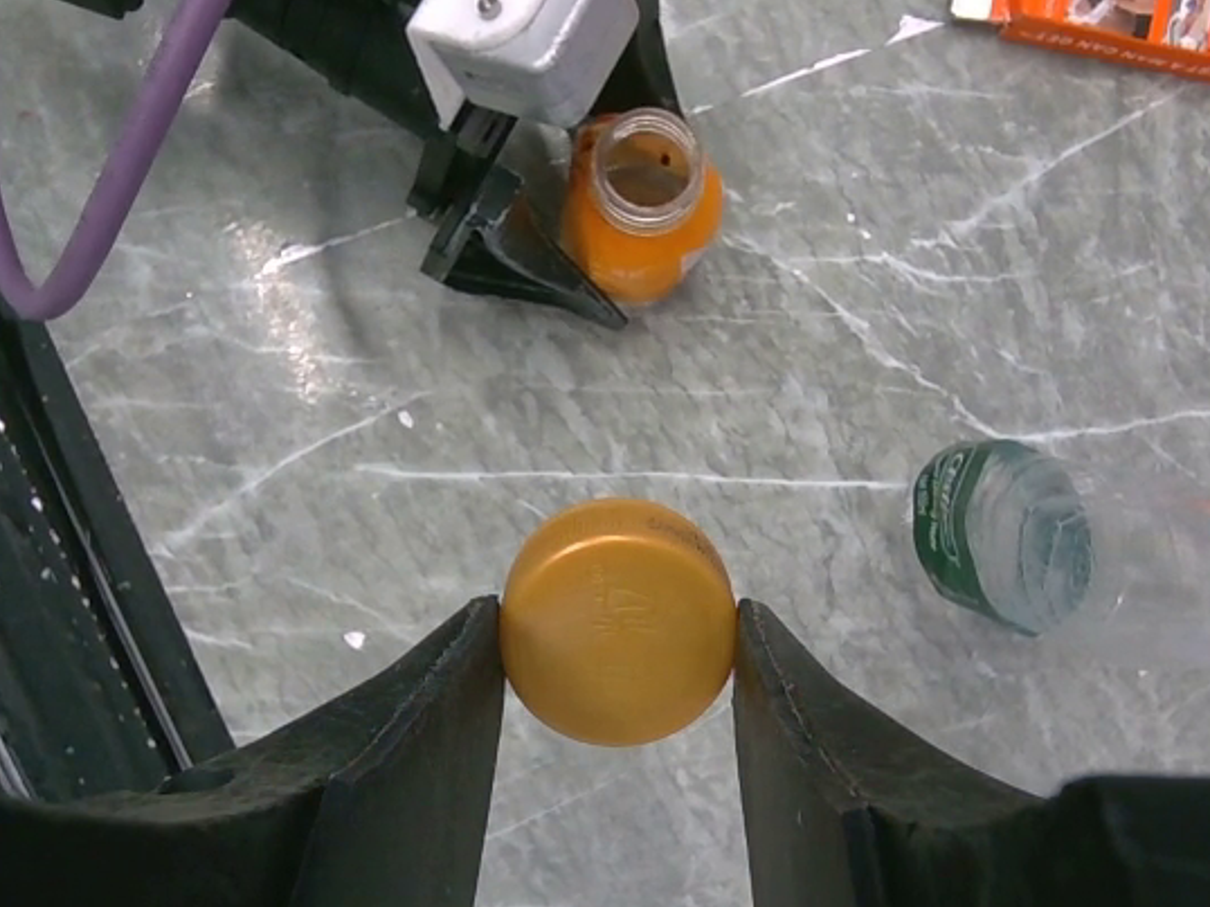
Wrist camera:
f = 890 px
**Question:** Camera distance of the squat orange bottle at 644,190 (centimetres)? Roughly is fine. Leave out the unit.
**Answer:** 34

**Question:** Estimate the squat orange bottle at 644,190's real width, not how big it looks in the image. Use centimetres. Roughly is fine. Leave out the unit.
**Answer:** 6

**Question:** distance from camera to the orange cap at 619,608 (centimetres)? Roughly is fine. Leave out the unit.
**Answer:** 14

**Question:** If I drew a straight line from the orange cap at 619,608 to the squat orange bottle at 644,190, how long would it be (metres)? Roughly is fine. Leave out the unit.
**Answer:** 0.24

